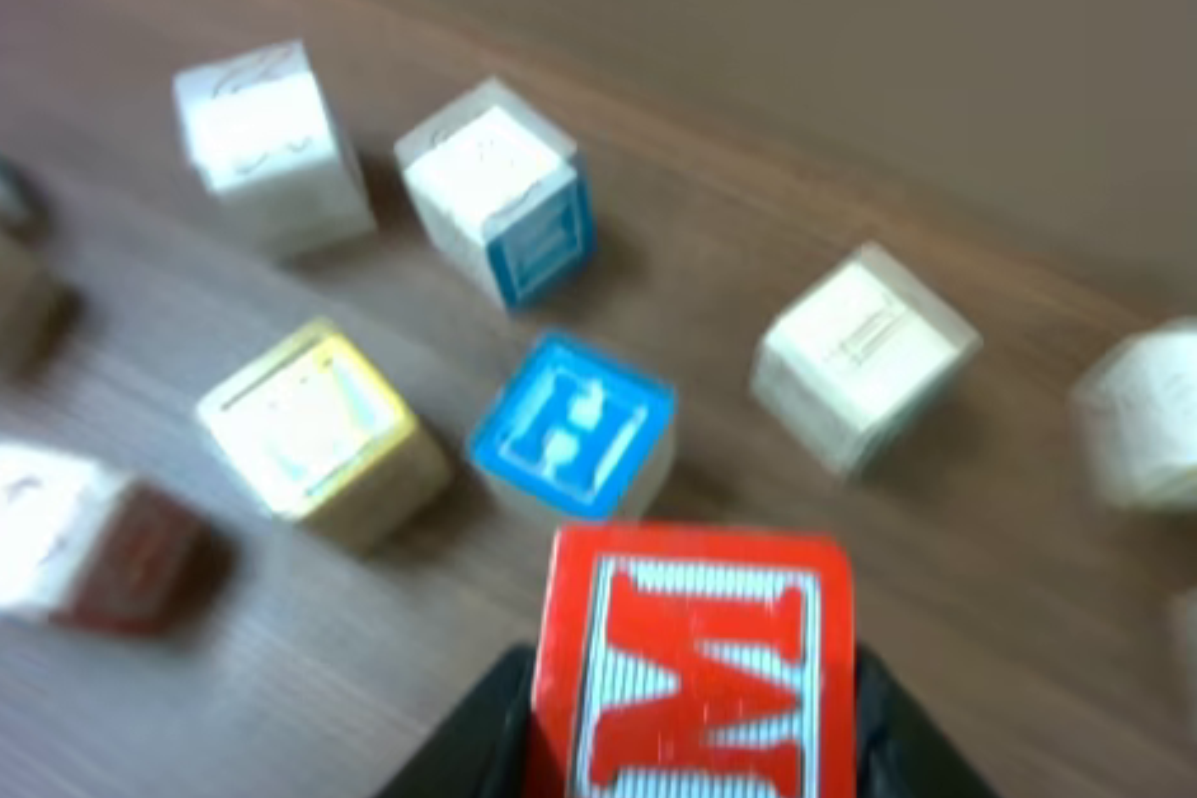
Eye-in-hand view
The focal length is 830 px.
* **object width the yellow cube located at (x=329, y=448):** 3.2 centimeters
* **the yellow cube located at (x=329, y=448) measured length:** 4.6 centimeters
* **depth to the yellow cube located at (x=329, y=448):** 16.4 centimeters
